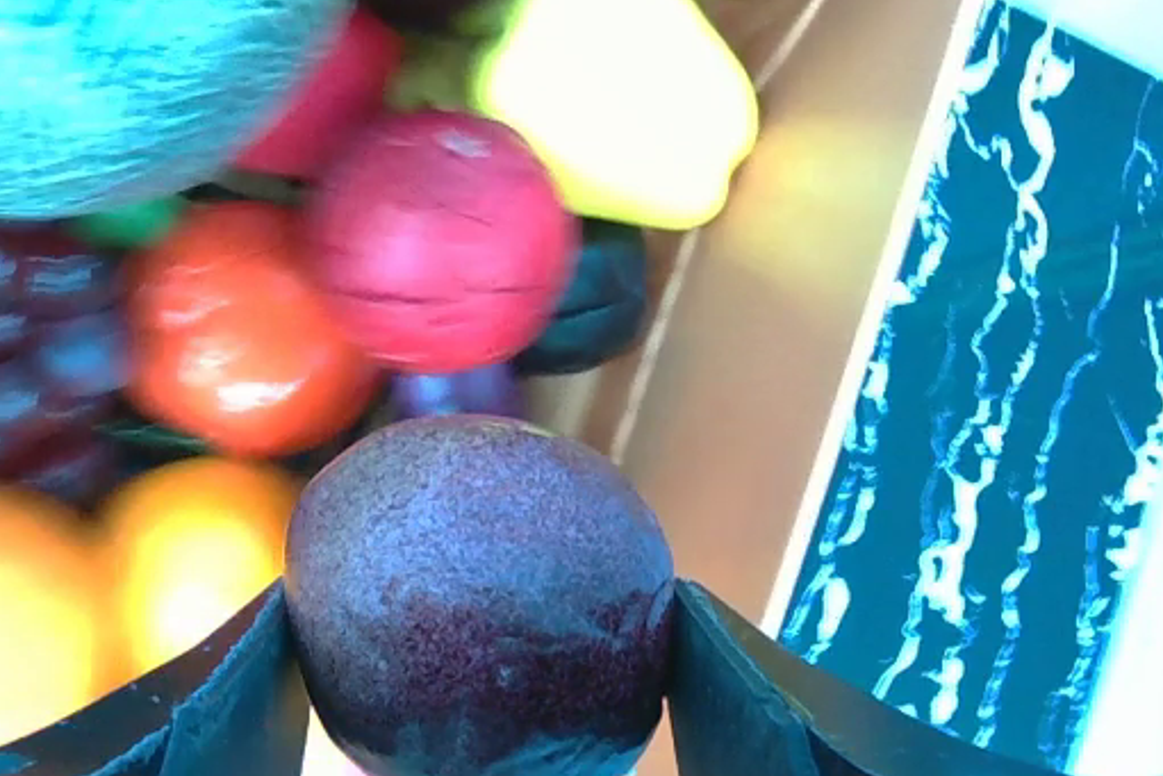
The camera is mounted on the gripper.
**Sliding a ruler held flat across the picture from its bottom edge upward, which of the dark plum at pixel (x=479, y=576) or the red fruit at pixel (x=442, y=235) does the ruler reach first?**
the dark plum

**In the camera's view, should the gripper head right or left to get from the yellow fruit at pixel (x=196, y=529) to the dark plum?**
right

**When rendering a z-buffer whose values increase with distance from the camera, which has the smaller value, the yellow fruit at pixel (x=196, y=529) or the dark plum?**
the dark plum

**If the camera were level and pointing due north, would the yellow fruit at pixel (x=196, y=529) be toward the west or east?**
west

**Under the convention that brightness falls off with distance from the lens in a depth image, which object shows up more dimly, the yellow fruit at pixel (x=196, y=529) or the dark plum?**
the yellow fruit

